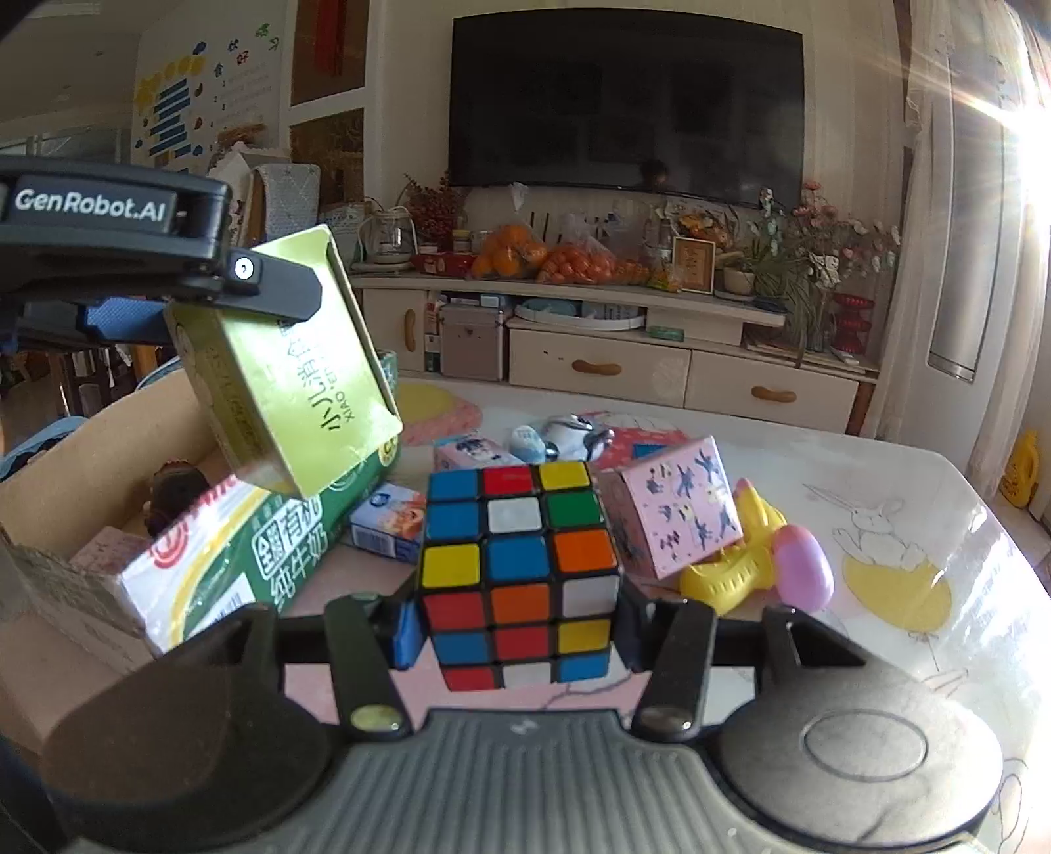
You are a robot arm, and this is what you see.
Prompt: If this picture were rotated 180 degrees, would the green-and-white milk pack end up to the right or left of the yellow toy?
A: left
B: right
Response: B

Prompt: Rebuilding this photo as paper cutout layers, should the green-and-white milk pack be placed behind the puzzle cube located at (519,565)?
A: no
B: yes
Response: B

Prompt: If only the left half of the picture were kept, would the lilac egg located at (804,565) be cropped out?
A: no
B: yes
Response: B

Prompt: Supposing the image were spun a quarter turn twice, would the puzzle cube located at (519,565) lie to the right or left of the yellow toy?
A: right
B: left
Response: A

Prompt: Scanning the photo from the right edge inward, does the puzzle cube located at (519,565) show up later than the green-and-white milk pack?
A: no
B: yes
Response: A

